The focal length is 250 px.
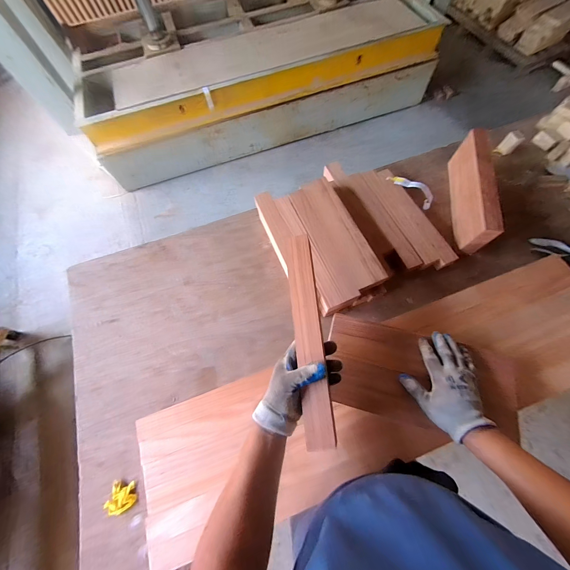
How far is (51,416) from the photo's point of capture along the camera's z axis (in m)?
1.439

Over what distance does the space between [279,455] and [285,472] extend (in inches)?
7.29

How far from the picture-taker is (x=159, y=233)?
1.694 metres

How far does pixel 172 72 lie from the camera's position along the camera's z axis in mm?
1454

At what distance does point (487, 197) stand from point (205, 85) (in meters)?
1.535

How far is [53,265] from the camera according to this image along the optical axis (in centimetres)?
171.7

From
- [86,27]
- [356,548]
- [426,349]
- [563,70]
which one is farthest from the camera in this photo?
[86,27]

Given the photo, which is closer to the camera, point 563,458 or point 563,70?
point 563,458

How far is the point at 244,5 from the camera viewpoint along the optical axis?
6.094 feet

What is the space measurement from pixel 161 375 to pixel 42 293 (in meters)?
1.682

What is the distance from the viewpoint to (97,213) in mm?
1835

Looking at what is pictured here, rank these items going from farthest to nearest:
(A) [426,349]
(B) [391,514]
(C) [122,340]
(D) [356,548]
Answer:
(C) [122,340] > (A) [426,349] > (B) [391,514] > (D) [356,548]

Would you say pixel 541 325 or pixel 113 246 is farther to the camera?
pixel 113 246

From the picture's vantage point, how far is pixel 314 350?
435 millimetres

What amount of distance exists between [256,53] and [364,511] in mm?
2114

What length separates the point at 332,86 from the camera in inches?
64.54

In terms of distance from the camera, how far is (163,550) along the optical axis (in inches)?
18.02

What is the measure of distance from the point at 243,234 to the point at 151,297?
0.339 metres

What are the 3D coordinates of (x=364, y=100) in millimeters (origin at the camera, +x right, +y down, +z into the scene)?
(553, -1280, 1719)

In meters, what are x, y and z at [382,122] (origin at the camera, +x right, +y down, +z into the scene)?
(0.706, -1.181, 1.798)

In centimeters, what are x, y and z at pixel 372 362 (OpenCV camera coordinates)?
(18.8, 16.5, 53.3)

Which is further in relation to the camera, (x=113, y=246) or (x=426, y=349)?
(x=113, y=246)

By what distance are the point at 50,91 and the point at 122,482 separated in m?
2.026
